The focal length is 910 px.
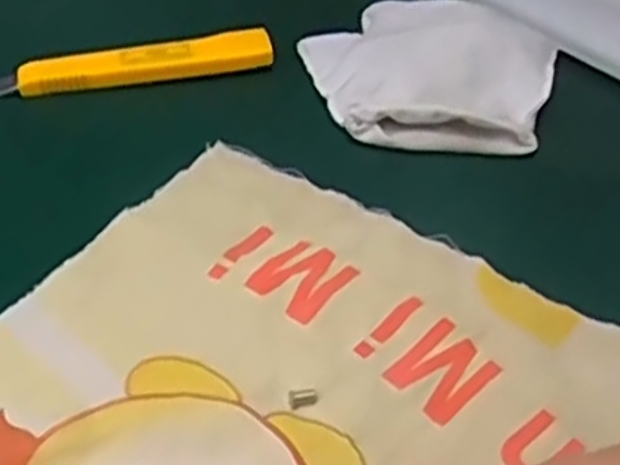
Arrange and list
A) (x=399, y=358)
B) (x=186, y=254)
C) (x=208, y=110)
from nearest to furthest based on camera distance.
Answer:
(x=399, y=358) < (x=186, y=254) < (x=208, y=110)

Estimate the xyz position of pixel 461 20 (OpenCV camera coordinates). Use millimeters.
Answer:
(74, -103, 437)

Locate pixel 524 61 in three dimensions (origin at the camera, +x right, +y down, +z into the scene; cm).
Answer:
(9.9, -7.9, 41.5)

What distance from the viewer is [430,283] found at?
1.125ft

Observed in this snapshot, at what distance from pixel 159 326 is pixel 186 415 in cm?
4.0

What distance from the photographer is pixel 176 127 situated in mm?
489

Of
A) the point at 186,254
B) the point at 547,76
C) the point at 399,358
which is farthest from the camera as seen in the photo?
the point at 547,76

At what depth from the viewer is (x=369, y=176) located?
1.487 ft

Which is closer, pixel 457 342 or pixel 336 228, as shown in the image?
pixel 457 342

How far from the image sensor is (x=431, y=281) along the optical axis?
1.128ft

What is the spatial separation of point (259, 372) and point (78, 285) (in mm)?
77

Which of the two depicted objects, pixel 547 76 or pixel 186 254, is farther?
pixel 547 76

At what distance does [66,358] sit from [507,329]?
0.154 meters

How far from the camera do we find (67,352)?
1.050 feet

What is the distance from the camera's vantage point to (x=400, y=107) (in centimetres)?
40.1

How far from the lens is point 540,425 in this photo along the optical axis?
0.304m

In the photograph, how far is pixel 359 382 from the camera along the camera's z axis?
31.3cm

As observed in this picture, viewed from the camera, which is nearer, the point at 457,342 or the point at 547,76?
the point at 457,342

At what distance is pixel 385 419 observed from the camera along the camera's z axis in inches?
11.97

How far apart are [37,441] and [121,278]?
0.230ft

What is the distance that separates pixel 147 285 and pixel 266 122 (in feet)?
0.489

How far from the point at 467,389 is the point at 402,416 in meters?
0.026

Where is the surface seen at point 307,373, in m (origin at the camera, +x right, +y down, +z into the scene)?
(-0.001, 0.048, 0.316)
